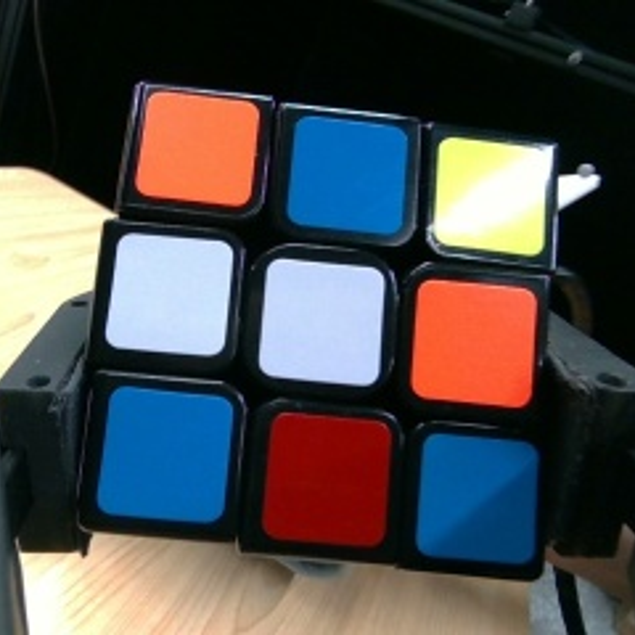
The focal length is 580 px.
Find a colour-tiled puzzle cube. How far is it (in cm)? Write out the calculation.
Position in the image: (326, 250)
Endpoints: (94, 307), (542, 352)
Size in the image = √((542 − 94)² + (352 − 307)²) = 450 px
True size ≈ 6.3 cm
Distance from the camera = focal length × true size / size in the image = 580 × 6.3 / 450 = 8.1 cm
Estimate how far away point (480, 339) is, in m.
0.080
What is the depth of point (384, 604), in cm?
28.3
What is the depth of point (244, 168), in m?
0.083
